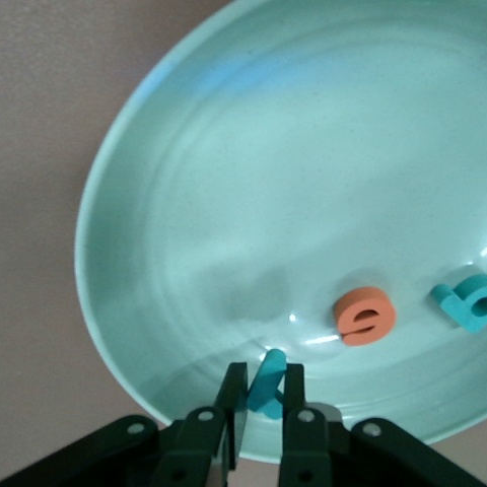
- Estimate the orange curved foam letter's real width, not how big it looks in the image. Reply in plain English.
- It measures about 24 millimeters.
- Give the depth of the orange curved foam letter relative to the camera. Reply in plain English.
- I'd estimate 165 millimeters.
